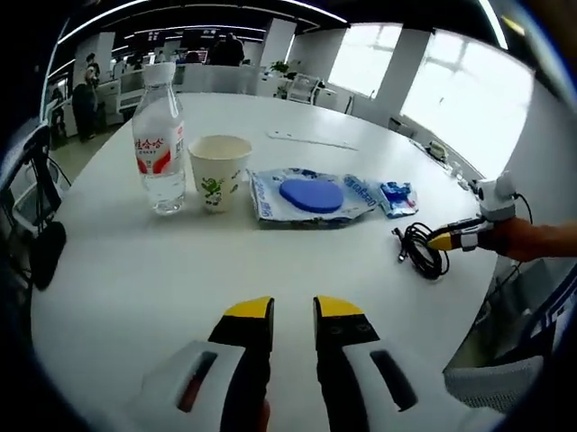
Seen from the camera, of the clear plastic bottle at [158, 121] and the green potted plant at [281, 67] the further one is the green potted plant.
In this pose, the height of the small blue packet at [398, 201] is 3 centimetres.
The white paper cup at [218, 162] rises 8 centimetres from the table.
